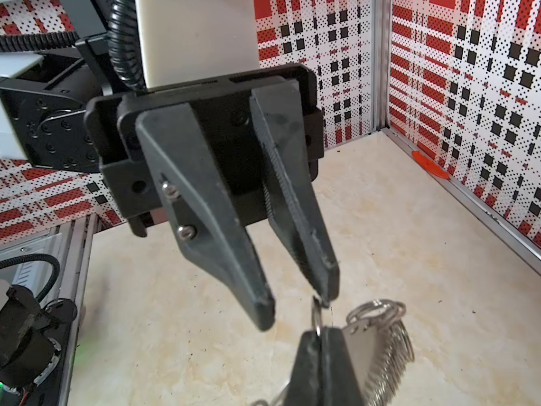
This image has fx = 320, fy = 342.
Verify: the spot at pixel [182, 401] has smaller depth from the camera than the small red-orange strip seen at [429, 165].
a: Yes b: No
a: Yes
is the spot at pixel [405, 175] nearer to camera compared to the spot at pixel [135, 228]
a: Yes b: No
b: No
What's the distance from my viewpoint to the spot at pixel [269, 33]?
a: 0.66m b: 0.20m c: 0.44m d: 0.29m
a: 0.66m
